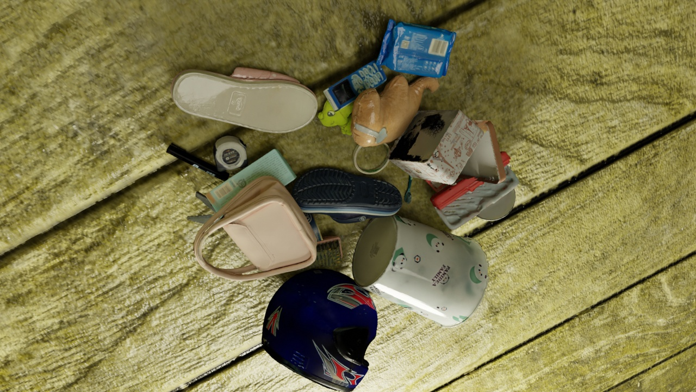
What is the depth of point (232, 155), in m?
0.98
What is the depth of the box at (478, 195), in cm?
115.3
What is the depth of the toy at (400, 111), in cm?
102.2
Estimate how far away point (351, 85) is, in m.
0.98
